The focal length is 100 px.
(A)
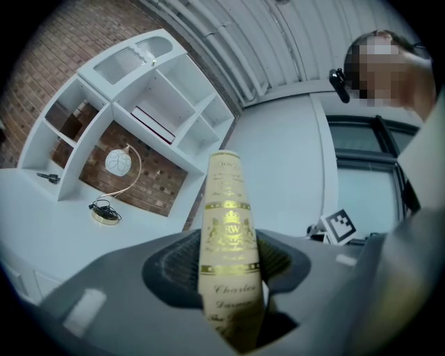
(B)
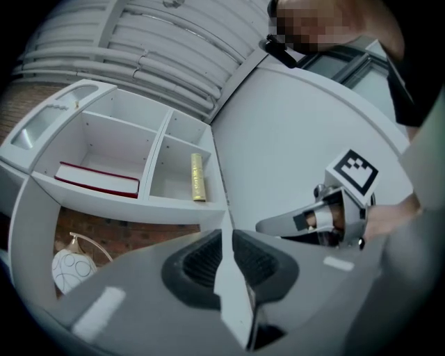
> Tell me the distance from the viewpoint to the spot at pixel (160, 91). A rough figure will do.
0.89m
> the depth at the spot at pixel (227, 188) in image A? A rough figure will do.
0.10m
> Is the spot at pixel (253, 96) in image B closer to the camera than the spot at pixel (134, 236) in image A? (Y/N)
N
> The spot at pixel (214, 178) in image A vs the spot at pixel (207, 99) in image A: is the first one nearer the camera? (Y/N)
Y
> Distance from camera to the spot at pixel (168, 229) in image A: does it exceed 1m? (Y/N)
N
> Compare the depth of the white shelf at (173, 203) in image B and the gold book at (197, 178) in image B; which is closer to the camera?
The white shelf
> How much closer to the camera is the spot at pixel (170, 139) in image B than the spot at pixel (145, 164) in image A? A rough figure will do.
0.25m
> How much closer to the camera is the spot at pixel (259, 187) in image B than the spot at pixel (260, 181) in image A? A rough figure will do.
0.16m
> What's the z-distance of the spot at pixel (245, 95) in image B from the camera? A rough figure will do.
1.06m
